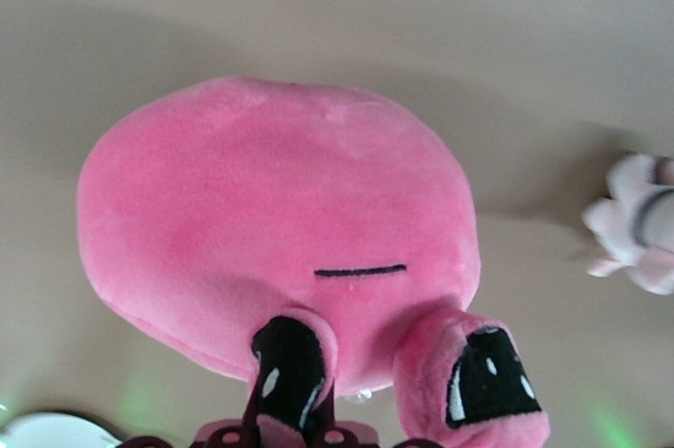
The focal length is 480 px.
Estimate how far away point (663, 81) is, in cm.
46.9
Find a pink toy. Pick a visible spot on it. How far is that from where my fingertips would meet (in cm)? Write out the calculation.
Where the fingertips would meet: at (293, 419), depth ≈ 16.4 cm
Pink toy: at (242, 203), depth ≈ 19.2 cm
Ahead = object depth - fingertip depth = 19.2 - 16.4 = 2.8 cm
Right of the fingertips ≈ -2.3 cm
Down from the fingertips ≈ -7.7 cm
Straight-line distance = √(ahead² + right² + down²) = √(2.8² + (-2.3)² + (-7.7)²) = 8.5 cm
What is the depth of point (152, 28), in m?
0.394
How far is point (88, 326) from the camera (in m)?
0.562
